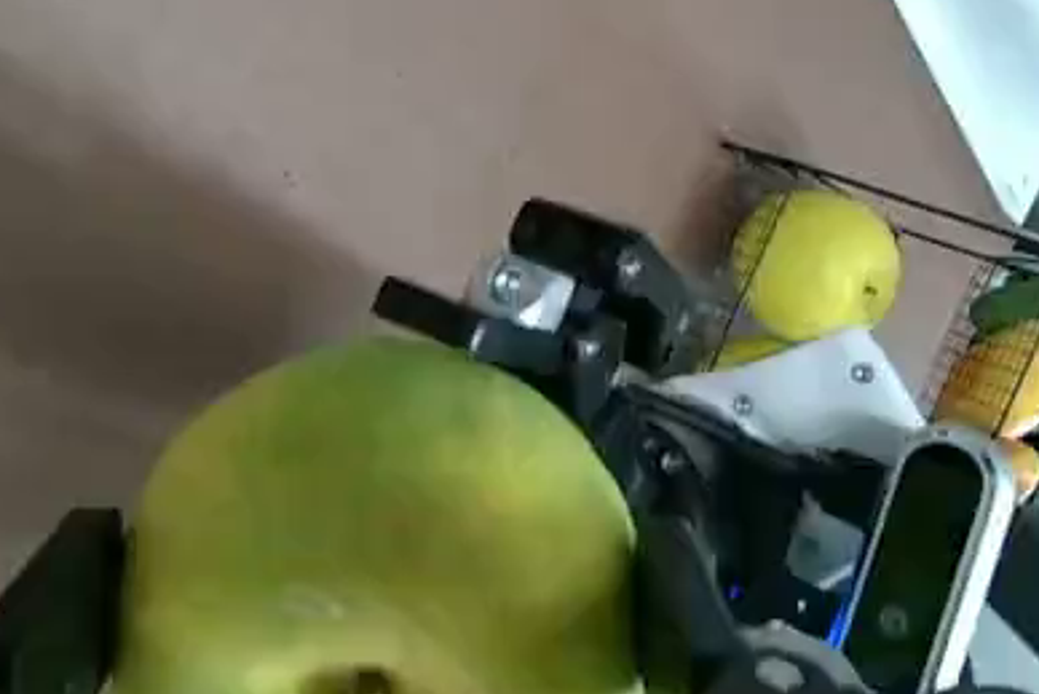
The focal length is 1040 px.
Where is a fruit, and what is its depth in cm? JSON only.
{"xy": [376, 617], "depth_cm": 12.5}
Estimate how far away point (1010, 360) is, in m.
0.68
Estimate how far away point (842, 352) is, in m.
0.25
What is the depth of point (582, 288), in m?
0.22
